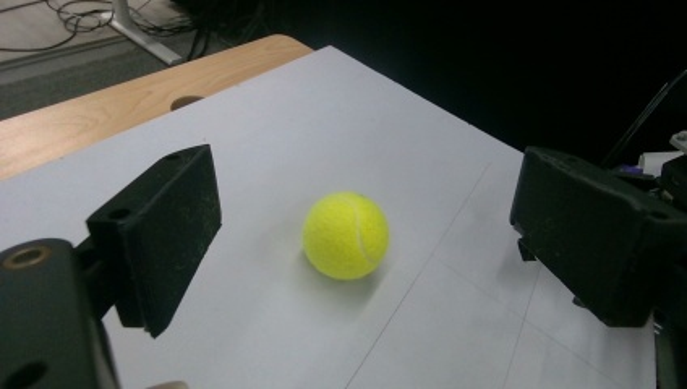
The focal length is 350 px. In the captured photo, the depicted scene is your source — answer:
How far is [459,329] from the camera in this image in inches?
10.86

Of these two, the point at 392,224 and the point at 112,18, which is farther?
the point at 112,18

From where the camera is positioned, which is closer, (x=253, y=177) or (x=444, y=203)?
(x=253, y=177)

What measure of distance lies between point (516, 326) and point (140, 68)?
5.616 ft

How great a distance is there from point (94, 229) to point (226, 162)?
28.7 centimetres

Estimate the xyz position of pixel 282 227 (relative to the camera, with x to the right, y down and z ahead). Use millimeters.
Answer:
(-51, 29, 303)

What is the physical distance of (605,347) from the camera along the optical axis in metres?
0.296

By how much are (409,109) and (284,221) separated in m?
0.267

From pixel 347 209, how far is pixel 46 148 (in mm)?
298

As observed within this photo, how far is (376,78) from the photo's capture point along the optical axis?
0.517 m

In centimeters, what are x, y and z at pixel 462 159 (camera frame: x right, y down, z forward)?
(15.0, -4.2, 43.4)

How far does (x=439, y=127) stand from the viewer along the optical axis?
471 mm

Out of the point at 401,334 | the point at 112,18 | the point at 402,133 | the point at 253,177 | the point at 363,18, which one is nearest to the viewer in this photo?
the point at 401,334

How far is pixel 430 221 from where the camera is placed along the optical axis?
13.84 inches

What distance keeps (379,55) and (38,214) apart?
1.114 m

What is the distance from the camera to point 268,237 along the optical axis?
11.50 inches

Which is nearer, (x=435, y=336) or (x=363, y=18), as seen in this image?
(x=435, y=336)

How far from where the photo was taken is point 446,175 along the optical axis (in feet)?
1.333

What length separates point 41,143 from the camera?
330 mm

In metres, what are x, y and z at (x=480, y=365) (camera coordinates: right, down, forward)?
(0.103, 0.128, 0.260)

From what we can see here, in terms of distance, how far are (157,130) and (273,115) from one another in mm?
123

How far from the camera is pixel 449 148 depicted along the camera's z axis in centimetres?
44.4

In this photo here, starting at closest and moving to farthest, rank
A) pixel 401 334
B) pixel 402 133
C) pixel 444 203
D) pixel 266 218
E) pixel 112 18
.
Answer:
pixel 401 334
pixel 266 218
pixel 444 203
pixel 402 133
pixel 112 18
